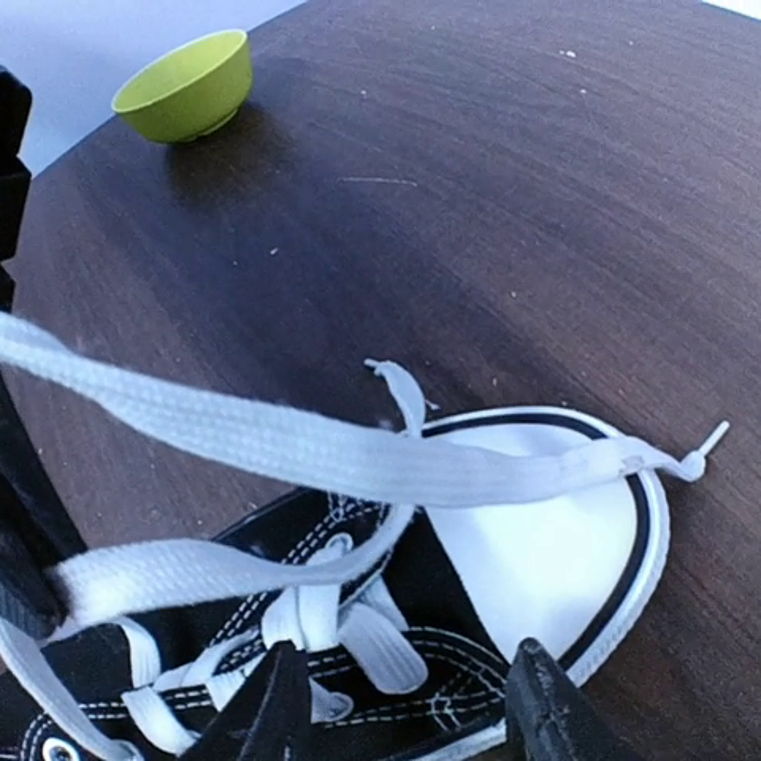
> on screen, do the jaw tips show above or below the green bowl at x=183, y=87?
below
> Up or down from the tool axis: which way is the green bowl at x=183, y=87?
up
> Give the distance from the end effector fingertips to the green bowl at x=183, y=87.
34.6 centimeters
